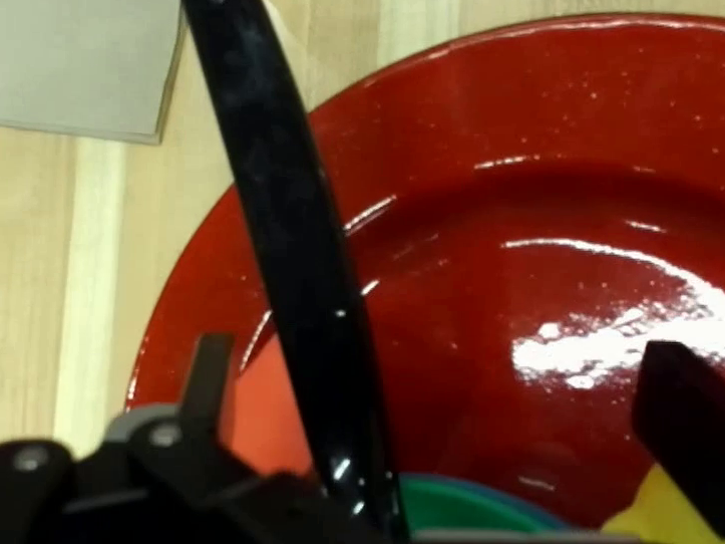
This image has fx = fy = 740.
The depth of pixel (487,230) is 21 cm.
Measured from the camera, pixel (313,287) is 13 cm away.
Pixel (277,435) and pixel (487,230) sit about 8 cm from each other.
